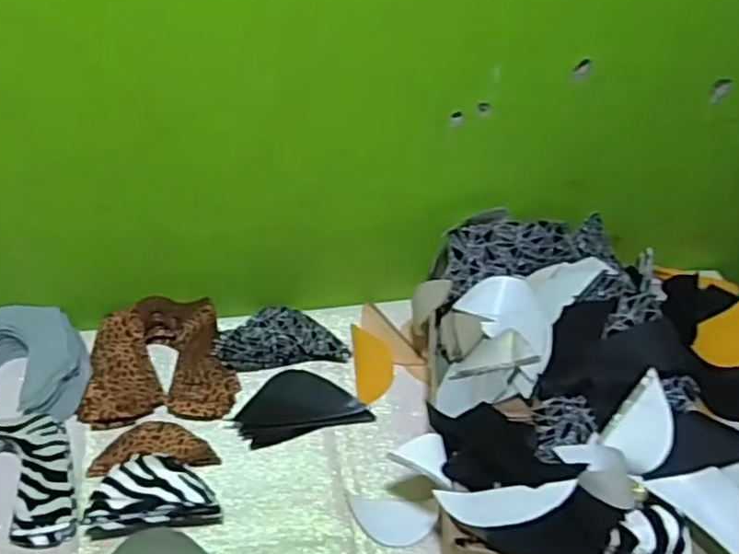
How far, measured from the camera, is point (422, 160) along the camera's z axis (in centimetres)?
69.5

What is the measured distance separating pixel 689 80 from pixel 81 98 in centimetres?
56.0

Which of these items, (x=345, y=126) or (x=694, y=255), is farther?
(x=694, y=255)

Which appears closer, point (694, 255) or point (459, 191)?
point (459, 191)

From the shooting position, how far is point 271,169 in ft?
2.261

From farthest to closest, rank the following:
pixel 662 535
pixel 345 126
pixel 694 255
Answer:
pixel 694 255 → pixel 345 126 → pixel 662 535

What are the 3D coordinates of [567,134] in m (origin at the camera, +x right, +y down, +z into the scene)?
(0.190, -0.137, 0.701)

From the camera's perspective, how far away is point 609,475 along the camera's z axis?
22.96 inches

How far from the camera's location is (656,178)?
0.780 meters

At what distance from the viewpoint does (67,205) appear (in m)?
0.651

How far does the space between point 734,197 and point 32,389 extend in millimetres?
794

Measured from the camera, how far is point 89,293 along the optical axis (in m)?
0.754

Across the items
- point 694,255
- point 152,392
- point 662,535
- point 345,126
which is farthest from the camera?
point 694,255

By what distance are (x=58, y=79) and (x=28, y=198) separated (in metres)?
0.132

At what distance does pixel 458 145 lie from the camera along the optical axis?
2.253ft

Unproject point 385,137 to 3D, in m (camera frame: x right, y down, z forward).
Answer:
(0.014, -0.131, 0.670)

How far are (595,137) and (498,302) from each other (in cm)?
19.0

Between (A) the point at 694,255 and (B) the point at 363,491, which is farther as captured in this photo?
(A) the point at 694,255

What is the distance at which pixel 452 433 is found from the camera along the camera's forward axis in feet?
2.021

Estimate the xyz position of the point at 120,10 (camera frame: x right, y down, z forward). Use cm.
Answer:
(-19.0, -20.2, 52.7)

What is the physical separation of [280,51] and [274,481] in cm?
41.0

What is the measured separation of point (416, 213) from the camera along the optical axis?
75.4cm

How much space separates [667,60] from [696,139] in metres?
0.121
